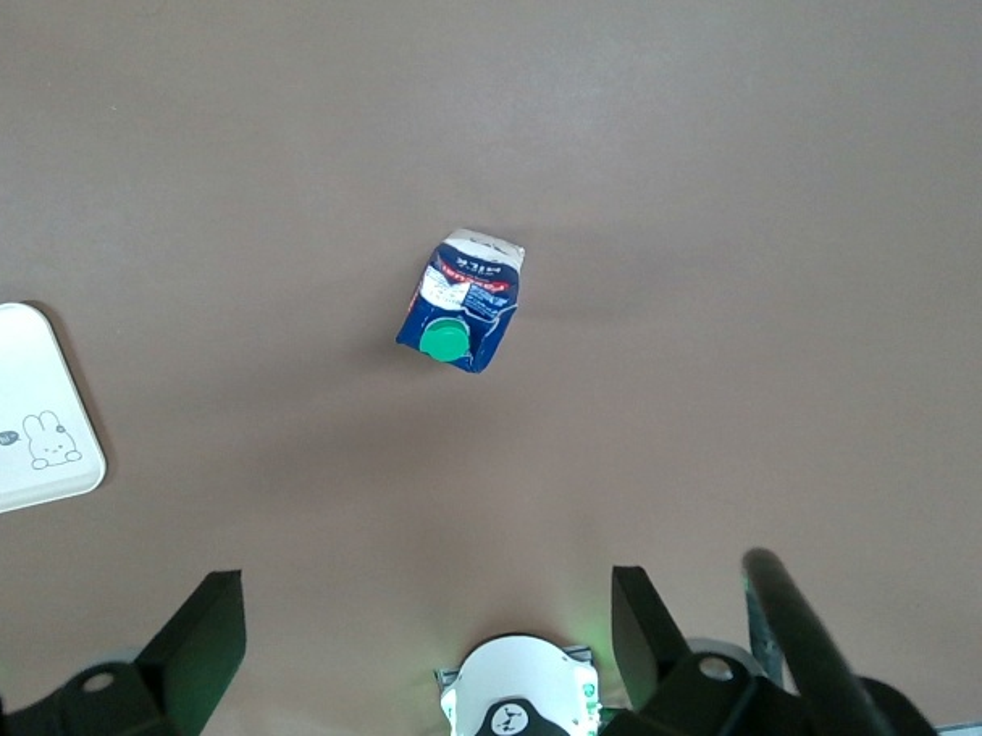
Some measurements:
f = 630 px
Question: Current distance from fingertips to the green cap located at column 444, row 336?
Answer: about 11.6 inches

